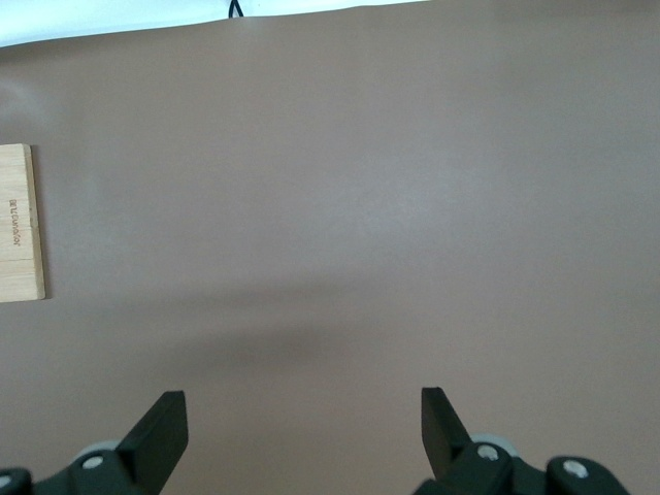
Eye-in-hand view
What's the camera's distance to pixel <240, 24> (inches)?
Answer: 23.9 in
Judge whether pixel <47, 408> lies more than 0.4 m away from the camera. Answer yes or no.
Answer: Yes
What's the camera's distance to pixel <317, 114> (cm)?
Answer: 60.6 cm
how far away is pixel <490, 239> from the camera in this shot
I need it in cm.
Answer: 60.2 cm
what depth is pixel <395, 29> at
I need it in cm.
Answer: 60.1 cm
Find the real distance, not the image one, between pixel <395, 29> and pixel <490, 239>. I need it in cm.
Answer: 35.0 cm
